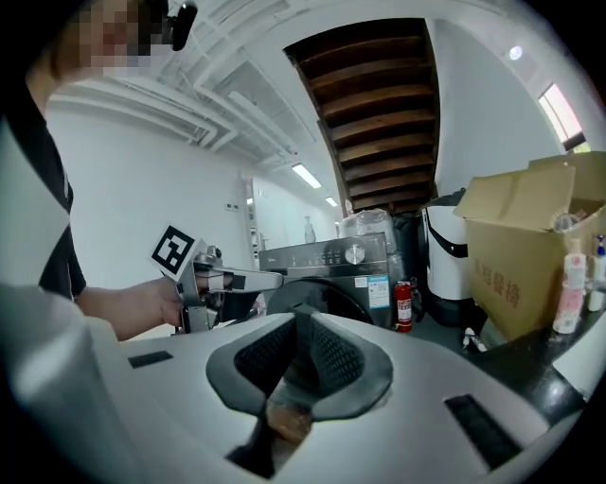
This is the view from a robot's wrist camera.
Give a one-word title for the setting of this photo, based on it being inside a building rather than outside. Indoors
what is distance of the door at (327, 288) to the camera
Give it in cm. 50 centimetres
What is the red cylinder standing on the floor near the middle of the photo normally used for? Putting out small fires
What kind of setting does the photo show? It shows an indoor room with white walls and exposed white pipes along the ceiling.
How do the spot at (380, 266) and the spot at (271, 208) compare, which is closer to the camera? the spot at (380, 266)
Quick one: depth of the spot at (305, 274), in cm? 55 centimetres
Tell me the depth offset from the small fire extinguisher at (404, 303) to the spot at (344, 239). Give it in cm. -46 centimetres
